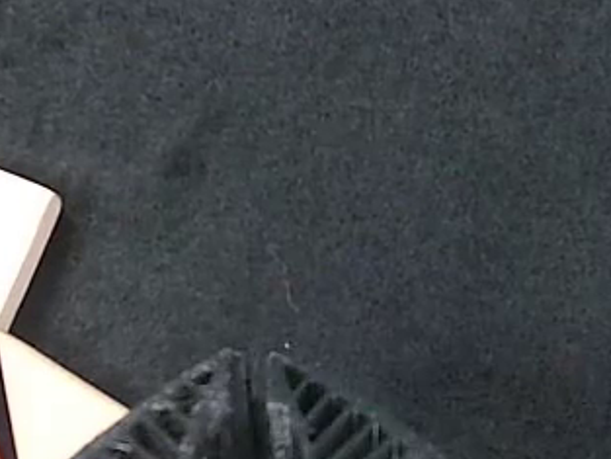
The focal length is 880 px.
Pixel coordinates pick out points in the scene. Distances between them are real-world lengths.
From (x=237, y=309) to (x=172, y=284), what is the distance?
1.3 centimetres

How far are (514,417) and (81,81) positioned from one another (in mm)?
108

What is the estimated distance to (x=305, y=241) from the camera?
0.576 ft

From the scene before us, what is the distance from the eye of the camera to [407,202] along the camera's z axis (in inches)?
7.05

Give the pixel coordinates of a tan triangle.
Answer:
(59, 405)

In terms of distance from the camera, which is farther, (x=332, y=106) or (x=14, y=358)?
(x=332, y=106)

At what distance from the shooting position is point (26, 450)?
0.156 metres

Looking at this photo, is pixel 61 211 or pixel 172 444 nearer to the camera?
pixel 172 444

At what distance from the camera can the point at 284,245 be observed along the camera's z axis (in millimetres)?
175

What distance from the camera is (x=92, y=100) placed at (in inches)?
7.01

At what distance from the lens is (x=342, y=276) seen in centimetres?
17.4

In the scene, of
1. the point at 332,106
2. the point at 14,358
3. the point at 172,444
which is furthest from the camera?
the point at 332,106

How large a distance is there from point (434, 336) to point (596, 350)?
33 millimetres

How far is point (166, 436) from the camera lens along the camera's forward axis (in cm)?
11.4

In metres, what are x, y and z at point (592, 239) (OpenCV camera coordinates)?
(0.059, 0.002, 0.180)

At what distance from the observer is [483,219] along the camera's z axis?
179mm

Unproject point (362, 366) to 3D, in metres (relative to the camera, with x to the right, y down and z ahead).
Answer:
(0.011, 0.027, 0.171)

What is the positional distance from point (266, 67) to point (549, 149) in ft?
0.200
